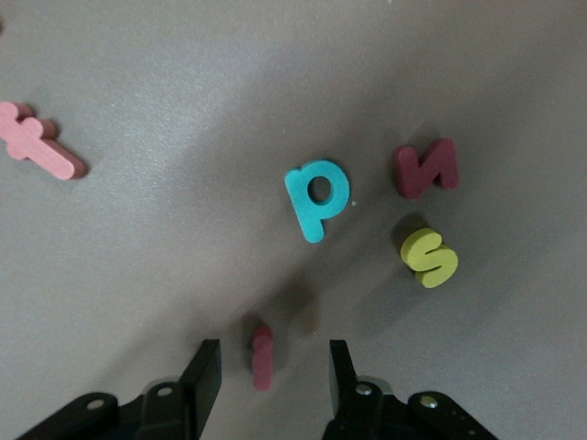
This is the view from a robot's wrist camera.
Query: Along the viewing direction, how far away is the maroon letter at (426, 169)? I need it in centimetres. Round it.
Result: 15 centimetres
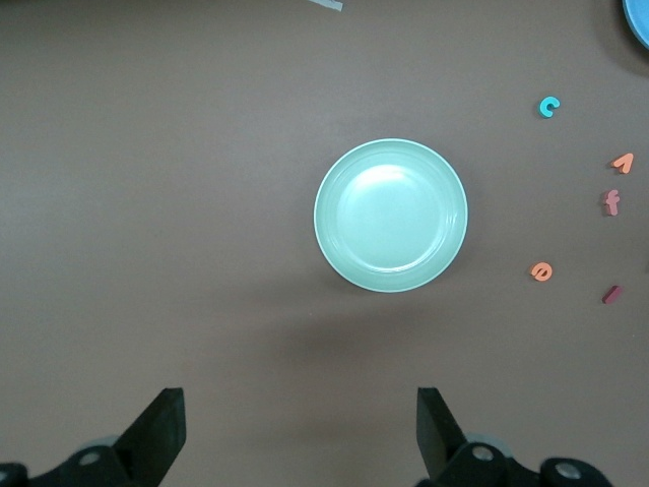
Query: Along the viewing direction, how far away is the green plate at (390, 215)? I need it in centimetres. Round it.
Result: 52 centimetres
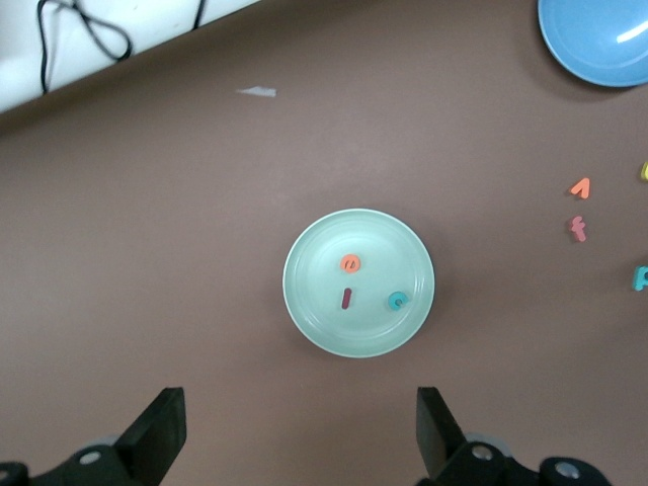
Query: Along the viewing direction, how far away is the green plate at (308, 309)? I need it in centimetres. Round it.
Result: 53 centimetres
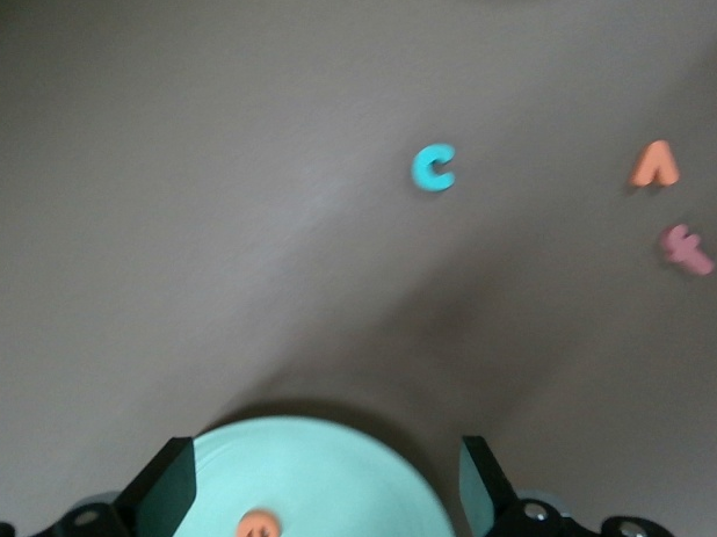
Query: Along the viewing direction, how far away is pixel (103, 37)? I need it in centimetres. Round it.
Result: 25 centimetres
